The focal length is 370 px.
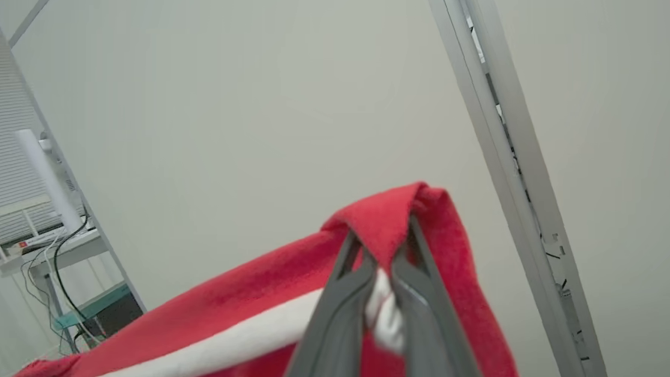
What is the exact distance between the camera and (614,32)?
32.8 centimetres

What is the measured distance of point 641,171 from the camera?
0.352m

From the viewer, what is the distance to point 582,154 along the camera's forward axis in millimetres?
372

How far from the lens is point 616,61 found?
0.334 m

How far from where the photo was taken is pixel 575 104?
362 mm

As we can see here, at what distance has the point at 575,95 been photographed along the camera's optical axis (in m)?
0.359

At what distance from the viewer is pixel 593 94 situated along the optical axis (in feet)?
1.153

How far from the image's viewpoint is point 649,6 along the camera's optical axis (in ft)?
1.013

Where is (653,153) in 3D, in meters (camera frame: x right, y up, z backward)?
(0.329, 0.037, -0.342)

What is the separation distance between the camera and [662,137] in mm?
334
